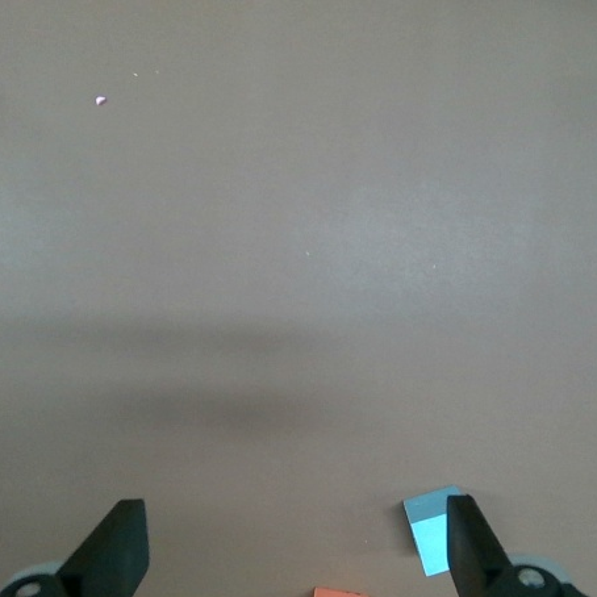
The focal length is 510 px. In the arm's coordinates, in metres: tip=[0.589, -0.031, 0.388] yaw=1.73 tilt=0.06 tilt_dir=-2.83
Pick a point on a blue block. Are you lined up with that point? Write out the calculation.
Blue block: pixel (426, 509)
Where the gripper would land: (321, 351)
Offset right in the image ≈ 0.108 m
Offset up in the image ≈ -0.165 m
Image right, in the arm's axes = (cos(yaw), sin(yaw)) = (cos(1.73), sin(1.73)) = (-0.159, 0.987)
Image up, in the arm's axes = (-sin(yaw), cos(yaw)) = (-0.987, -0.159)
Move = offset right × image right + offset up × image up = 0.108 × (-0.159, 0.987) + (-0.165) × (-0.987, -0.159) = (0.146, 0.133) m
Target = tip + move = (0.589, -0.031) + (0.146, 0.133) = (0.735, 0.102) m
Distance to move = √(0.146² + 0.133²) = 0.197 m
Lined up (within 0.02 m)? 0.197 ≥ 0.02, so no
